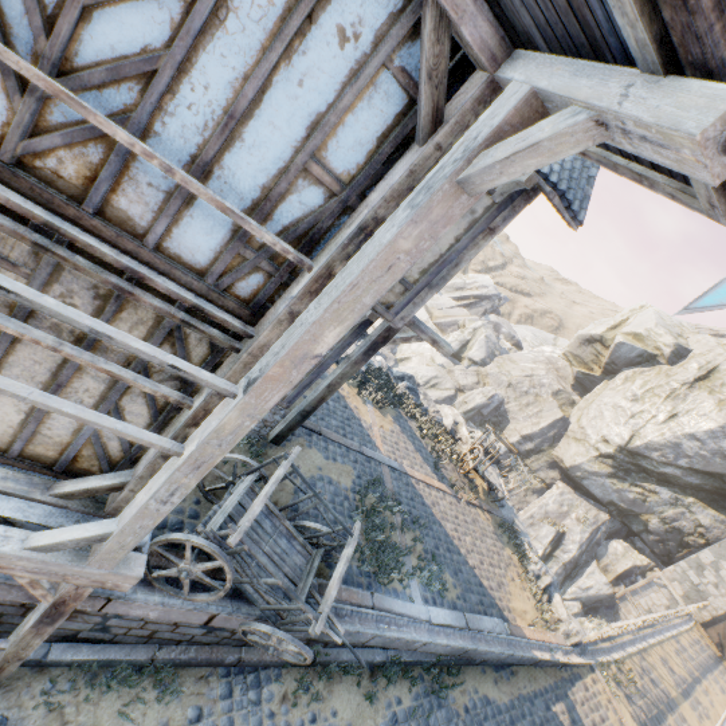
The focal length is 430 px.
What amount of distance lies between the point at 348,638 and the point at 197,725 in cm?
258

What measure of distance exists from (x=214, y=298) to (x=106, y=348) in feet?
3.79

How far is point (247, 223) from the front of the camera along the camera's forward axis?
328cm

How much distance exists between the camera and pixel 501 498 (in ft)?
48.2

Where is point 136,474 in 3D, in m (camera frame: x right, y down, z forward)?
(-2.43, 1.20, 4.73)

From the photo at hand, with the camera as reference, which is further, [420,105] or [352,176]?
[352,176]

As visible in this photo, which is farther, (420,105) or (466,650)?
(466,650)

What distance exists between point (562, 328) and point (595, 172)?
6055cm

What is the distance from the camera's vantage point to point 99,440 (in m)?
4.76

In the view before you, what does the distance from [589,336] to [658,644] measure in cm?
2641

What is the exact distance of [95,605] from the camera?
547 cm

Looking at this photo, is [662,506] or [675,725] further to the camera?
[662,506]

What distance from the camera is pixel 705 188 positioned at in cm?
205

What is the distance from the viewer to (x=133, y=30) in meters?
2.72

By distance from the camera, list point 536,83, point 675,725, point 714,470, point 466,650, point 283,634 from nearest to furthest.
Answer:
point 536,83 → point 283,634 → point 466,650 → point 675,725 → point 714,470

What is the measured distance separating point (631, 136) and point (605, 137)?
0.21 meters

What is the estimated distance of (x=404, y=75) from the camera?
305 cm

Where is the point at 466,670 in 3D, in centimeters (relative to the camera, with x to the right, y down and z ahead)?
(246, 727, 1005)

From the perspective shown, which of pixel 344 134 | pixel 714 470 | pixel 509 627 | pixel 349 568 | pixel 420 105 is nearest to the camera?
pixel 420 105

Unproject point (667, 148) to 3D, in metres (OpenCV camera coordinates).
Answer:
(1.20, -0.84, 1.64)

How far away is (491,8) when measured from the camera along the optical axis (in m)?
2.64

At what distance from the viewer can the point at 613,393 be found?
1284 inches

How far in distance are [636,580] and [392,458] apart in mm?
25543
